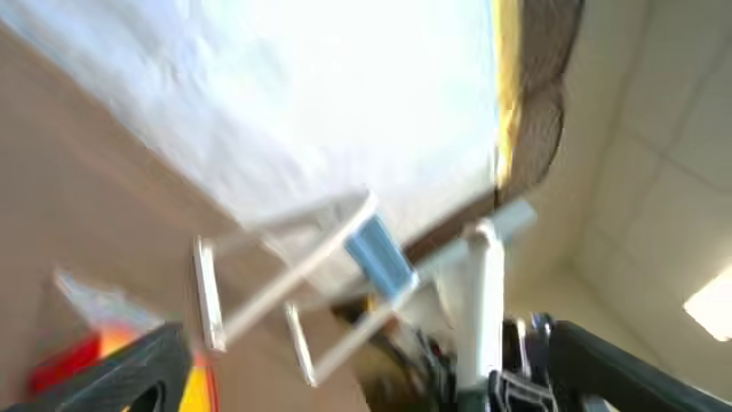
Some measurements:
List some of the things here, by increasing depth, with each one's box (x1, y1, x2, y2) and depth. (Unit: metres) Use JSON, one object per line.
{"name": "clear plastic sheet", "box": [54, 269, 165, 332], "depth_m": 0.342}
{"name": "white metal frame", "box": [194, 191, 376, 351], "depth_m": 0.511}
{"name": "clear plastic sheet", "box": [0, 0, 498, 241], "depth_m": 0.656}

